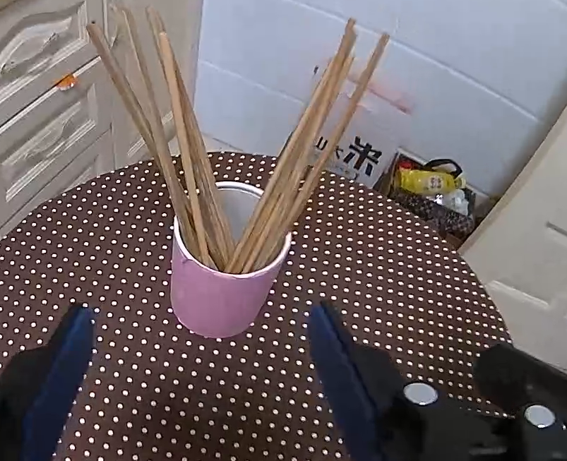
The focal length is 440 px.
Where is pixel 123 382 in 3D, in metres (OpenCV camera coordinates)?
(-0.119, 0.120, 0.307)

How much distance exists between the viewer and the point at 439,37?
0.910m

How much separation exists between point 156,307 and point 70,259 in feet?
0.300

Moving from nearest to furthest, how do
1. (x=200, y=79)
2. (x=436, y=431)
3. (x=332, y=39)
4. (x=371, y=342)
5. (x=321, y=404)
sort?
(x=436, y=431) → (x=321, y=404) → (x=371, y=342) → (x=332, y=39) → (x=200, y=79)

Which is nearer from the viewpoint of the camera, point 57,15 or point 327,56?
point 57,15

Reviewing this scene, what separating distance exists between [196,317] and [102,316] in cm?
8.4

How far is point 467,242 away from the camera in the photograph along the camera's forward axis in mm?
998

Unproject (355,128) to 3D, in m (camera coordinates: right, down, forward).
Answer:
(0.174, -0.234, 0.997)

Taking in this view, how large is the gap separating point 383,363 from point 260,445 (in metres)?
0.252

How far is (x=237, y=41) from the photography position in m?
1.133

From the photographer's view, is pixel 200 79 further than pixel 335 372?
Yes

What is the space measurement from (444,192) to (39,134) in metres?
1.000

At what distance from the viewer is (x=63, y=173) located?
88.5 centimetres

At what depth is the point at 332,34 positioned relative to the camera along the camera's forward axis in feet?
3.332

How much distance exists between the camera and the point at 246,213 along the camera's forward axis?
32.5 centimetres

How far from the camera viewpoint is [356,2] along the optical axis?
928 mm

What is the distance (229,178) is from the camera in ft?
1.491

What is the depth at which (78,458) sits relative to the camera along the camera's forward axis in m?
0.263

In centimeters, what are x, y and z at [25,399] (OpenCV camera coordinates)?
(-4.9, 3.5, 7.1)

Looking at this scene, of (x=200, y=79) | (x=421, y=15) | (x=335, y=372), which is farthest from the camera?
(x=200, y=79)

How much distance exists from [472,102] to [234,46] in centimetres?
66.8

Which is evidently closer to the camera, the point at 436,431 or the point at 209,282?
the point at 436,431

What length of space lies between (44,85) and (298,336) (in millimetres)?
653
